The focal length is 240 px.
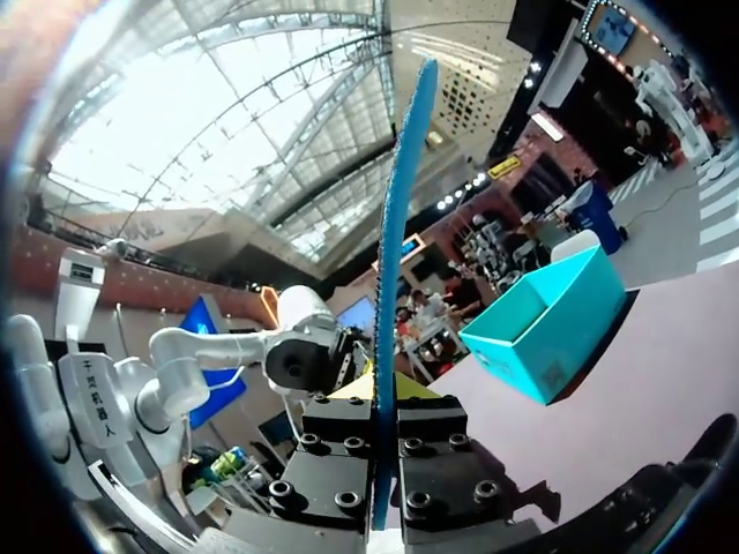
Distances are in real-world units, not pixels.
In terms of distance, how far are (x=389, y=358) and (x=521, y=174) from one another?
6538mm

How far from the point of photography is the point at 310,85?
11.643 ft

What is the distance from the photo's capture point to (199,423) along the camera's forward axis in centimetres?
118.7

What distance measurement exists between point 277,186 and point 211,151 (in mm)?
1767

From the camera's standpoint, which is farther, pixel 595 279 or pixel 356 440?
pixel 595 279

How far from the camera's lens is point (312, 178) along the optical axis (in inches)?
205.85

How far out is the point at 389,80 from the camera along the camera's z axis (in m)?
4.304

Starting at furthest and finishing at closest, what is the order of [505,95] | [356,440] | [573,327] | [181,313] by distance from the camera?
[505,95] > [181,313] > [573,327] > [356,440]

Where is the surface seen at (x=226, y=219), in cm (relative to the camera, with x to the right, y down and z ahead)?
(-335.8, -135.8, 422.8)

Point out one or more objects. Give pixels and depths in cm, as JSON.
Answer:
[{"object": "insole", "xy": [398, 231], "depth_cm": 7.2}]

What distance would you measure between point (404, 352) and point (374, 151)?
5422 mm

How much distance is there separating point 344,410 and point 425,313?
3.607 m

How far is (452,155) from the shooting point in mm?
5697

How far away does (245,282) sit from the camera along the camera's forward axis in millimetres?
5501

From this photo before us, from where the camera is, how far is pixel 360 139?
5262 mm

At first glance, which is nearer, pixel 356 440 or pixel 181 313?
pixel 356 440

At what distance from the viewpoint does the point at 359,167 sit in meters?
5.887

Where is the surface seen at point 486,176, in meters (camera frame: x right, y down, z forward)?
(2.654, -2.843, 5.567)
